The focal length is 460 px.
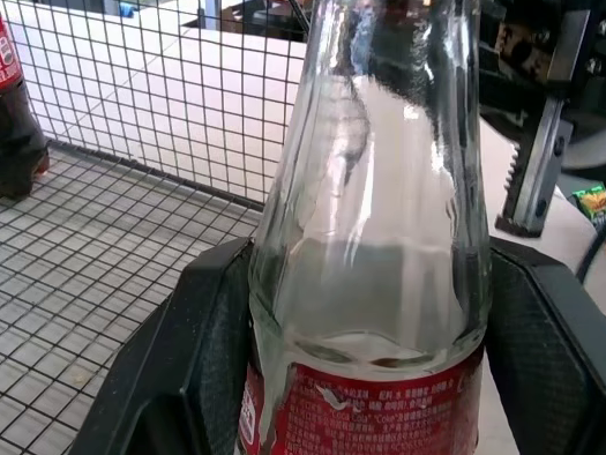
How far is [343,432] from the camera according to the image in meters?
0.07

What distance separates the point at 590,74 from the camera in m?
0.12

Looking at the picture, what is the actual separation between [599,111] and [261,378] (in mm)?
117

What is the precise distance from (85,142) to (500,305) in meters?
0.35

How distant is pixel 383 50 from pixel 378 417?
0.06 metres

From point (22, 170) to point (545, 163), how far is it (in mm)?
282

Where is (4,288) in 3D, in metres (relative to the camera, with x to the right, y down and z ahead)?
(-0.151, 0.031, 0.236)

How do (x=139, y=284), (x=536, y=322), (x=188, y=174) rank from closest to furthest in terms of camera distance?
(x=536, y=322), (x=139, y=284), (x=188, y=174)

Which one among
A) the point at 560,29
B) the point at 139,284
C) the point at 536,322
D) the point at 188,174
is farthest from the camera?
the point at 188,174

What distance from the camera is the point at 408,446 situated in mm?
75

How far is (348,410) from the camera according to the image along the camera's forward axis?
0.07 meters

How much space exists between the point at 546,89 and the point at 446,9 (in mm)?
72

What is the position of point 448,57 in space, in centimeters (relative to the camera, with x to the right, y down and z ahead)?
(2.4, -2.8, 7.2)

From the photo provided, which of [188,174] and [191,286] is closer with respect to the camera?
[191,286]

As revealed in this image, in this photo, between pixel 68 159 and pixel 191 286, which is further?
pixel 68 159

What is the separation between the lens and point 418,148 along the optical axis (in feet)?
0.24

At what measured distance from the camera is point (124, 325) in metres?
0.22

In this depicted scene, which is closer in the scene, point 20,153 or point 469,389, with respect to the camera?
point 469,389

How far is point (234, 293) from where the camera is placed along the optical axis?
0.261 feet

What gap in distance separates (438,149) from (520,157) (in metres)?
0.07

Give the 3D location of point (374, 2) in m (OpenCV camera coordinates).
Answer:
(0.011, -0.035, 0.069)

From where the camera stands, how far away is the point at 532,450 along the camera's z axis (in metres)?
0.07

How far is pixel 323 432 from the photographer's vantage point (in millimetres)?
75
